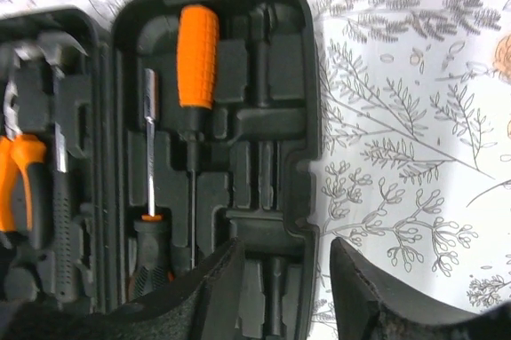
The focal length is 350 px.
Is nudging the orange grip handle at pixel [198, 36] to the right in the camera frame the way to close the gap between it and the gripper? yes
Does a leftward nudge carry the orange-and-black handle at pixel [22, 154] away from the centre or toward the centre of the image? away from the centre
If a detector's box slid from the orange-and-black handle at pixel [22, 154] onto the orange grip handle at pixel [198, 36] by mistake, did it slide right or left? right
